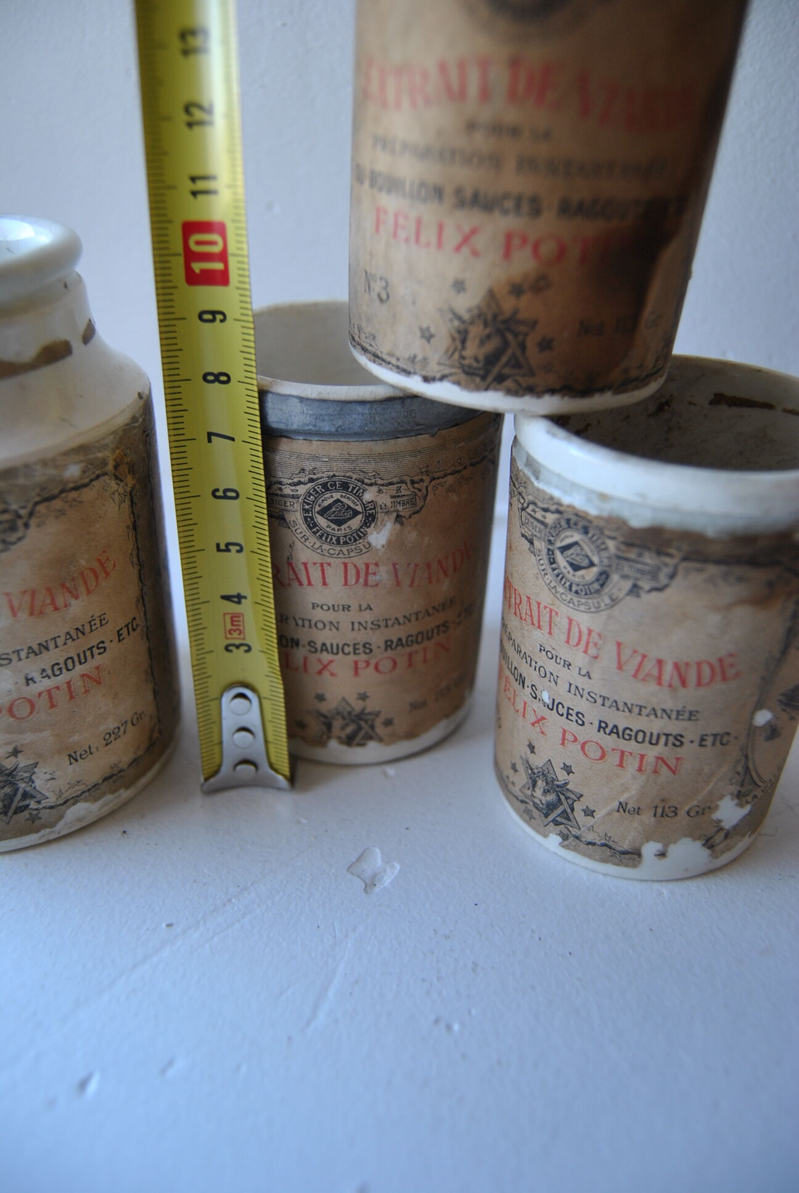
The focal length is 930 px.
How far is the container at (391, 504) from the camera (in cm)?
19.3
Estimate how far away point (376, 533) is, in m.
0.164
